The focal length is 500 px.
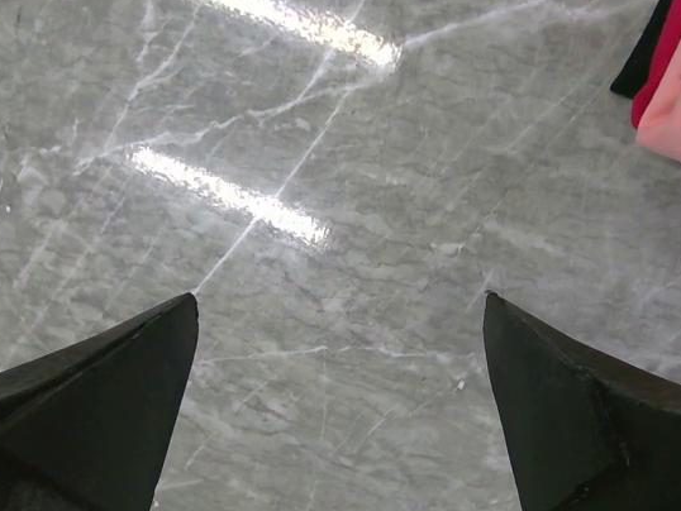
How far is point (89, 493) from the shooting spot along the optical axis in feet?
0.305

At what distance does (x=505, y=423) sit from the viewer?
0.413 ft

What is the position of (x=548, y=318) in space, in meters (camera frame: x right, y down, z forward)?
(0.112, 0.034, 0.265)

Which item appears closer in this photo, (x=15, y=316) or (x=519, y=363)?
(x=519, y=363)

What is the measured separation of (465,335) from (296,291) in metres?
0.103

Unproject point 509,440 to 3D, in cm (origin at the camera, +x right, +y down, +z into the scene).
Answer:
(4.2, 4.6, 12.2)

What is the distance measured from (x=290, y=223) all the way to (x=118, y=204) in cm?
12.0

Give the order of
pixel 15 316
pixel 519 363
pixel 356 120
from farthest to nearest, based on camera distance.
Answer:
pixel 15 316, pixel 356 120, pixel 519 363

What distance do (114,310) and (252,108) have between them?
177mm

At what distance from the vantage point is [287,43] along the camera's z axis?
266mm

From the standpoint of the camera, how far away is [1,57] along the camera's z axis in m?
0.322

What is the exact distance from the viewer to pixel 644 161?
0.231 metres

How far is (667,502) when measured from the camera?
6.2 cm

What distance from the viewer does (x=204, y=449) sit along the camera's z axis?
0.362m

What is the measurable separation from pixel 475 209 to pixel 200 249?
6.71 inches

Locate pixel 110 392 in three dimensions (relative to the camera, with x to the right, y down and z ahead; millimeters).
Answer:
(-45, 27, 100)

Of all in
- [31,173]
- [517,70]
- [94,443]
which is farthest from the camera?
[31,173]

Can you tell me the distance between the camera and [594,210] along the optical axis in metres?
0.244

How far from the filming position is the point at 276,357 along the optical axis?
0.322 metres

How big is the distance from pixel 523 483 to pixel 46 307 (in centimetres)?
36.4

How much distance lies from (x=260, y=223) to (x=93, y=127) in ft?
0.413

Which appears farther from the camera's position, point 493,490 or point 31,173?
point 31,173

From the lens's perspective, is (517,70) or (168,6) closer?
(517,70)
